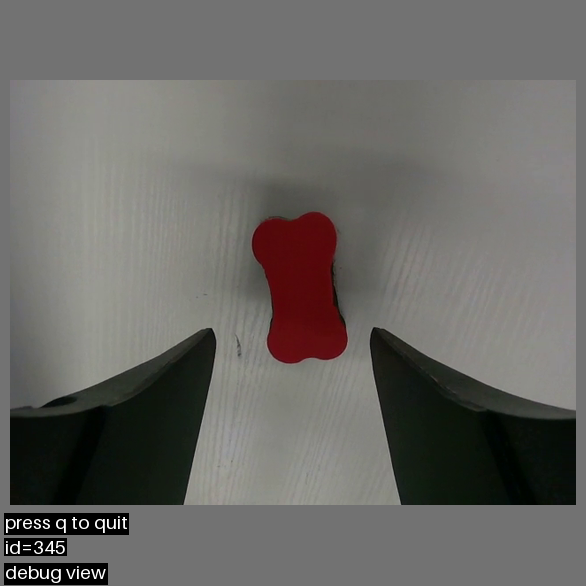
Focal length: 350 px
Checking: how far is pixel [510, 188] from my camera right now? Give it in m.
~0.165 meters
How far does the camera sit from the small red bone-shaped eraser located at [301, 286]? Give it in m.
~0.163 meters
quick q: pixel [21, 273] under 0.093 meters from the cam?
No
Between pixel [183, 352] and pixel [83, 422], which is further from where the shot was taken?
Pixel [183, 352]
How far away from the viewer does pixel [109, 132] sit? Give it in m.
~0.166 meters
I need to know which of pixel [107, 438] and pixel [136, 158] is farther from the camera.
Pixel [136, 158]
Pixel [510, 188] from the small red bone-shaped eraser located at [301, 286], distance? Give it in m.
~0.112 meters
